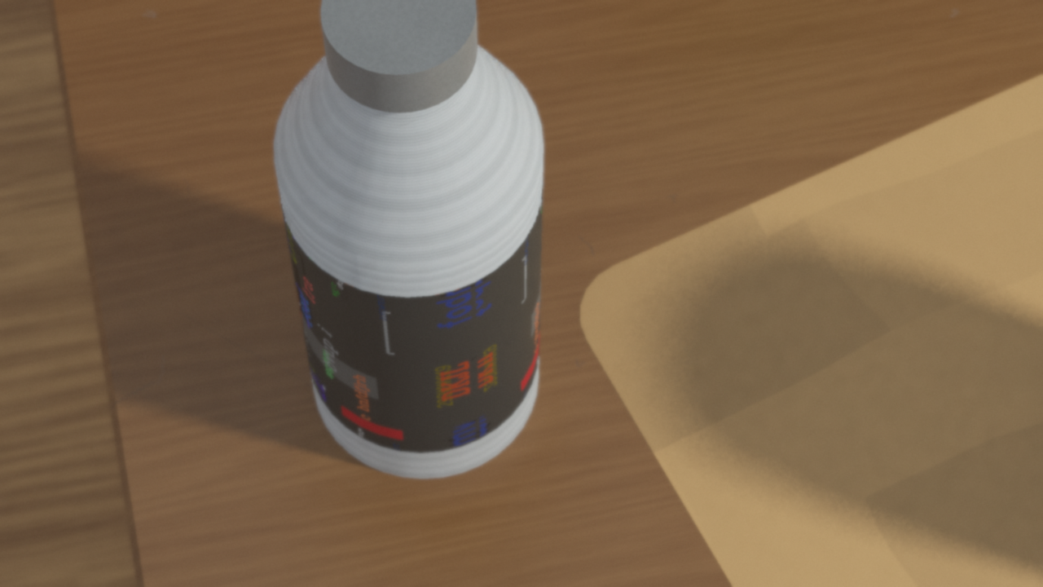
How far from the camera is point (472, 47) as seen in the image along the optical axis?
0.434m

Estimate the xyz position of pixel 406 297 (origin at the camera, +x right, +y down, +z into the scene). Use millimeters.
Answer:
(-24, 1, 473)

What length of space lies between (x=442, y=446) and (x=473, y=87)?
120 mm

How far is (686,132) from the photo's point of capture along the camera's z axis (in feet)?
1.979

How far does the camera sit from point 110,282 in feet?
1.904

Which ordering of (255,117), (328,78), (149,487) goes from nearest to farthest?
(328,78) < (149,487) < (255,117)

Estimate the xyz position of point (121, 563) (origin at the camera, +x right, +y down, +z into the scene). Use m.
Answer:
(-0.228, 0.154, 1.280)

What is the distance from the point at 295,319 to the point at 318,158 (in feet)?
0.412

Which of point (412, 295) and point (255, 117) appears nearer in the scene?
point (412, 295)

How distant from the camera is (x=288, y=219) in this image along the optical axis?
47.8 cm

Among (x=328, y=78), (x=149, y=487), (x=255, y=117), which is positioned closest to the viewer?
(x=328, y=78)

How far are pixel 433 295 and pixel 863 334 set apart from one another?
0.146 meters

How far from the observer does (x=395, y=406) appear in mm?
519

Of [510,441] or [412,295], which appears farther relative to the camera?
[510,441]

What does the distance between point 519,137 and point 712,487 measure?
0.422ft

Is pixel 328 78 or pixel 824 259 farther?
pixel 824 259

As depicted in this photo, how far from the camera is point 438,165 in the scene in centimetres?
44.9

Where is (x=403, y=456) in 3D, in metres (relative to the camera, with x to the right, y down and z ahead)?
(-0.028, 0.039, 0.543)

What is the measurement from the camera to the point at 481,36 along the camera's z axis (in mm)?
618

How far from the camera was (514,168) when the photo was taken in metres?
0.462

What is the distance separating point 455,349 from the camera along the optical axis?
1.630 ft

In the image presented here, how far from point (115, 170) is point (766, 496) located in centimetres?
19.2
